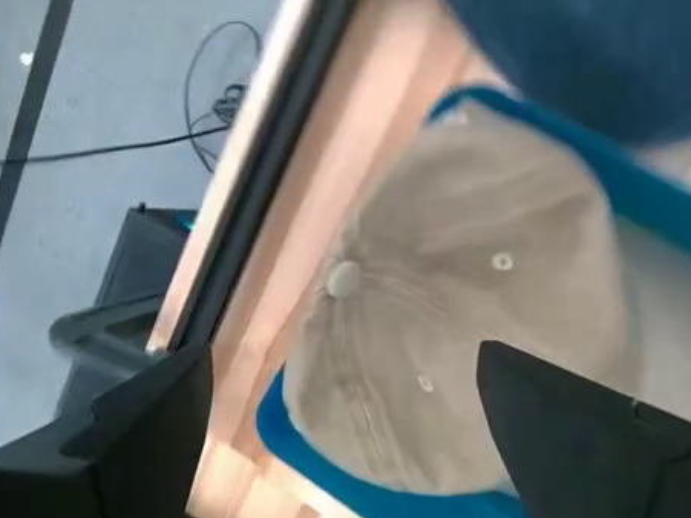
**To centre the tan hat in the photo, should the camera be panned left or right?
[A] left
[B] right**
B

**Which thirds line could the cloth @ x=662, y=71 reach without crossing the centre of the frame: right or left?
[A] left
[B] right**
B

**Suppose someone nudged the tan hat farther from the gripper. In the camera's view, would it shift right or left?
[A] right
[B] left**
A

